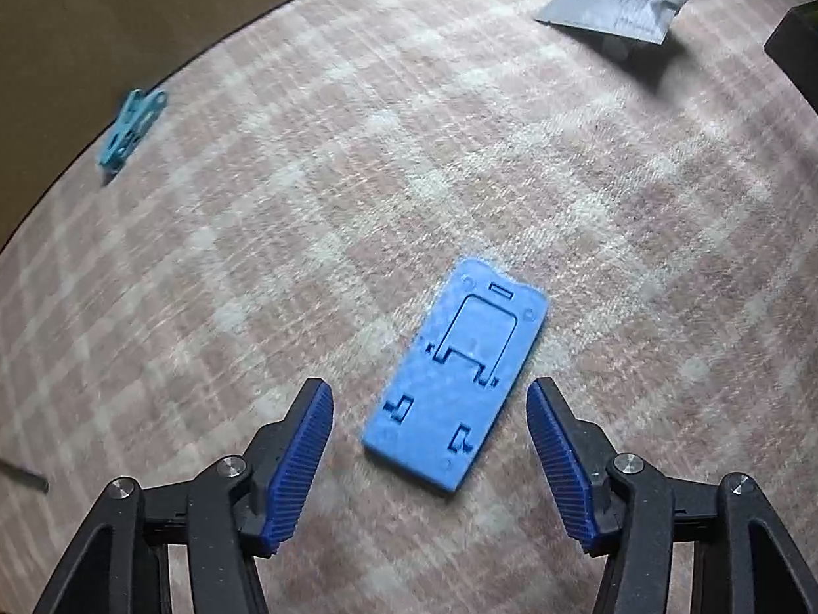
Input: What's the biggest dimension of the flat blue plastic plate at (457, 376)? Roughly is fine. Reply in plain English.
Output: Roughly 0.08 metres at its longest.
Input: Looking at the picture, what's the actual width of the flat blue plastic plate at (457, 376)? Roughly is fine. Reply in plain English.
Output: 0.04 metres, roughly.
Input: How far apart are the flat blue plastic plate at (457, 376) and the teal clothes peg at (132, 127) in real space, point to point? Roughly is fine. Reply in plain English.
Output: Approximately 0.22 metres.
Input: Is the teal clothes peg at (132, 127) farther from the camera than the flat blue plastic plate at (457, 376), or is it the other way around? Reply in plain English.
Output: The teal clothes peg, it's more distant.
